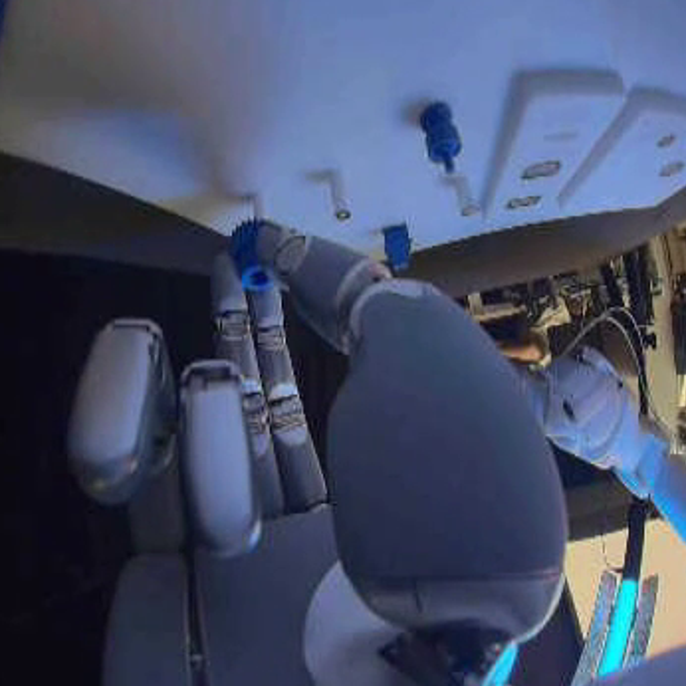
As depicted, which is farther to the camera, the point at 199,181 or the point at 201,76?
the point at 199,181

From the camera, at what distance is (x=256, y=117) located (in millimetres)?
83

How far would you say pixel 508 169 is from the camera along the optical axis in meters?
0.119

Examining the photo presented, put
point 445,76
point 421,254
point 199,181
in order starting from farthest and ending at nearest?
point 421,254
point 199,181
point 445,76

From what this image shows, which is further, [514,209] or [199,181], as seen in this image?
[514,209]

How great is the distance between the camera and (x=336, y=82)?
0.077m

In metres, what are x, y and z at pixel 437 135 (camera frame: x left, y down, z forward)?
(-0.038, -0.066, 0.092)

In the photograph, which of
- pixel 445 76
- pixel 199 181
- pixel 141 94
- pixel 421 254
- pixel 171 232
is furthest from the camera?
pixel 421 254

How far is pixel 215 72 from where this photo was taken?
0.200 feet

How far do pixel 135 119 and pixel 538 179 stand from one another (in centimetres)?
20.1

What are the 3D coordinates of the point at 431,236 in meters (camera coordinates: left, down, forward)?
(-0.079, -0.076, 0.226)

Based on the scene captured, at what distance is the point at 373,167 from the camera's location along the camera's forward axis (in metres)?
0.126

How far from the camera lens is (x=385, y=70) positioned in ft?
0.243

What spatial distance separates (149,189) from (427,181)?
0.147 meters

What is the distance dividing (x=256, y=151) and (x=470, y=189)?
133 mm

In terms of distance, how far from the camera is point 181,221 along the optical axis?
13.1 centimetres

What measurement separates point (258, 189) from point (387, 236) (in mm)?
105

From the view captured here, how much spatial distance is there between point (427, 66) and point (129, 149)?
4.42 inches

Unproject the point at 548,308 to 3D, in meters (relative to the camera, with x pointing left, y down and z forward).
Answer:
(-1.045, -0.150, 1.130)

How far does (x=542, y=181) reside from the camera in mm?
129

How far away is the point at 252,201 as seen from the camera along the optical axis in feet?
0.433

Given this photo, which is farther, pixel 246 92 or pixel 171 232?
pixel 171 232

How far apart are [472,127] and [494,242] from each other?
19.2cm
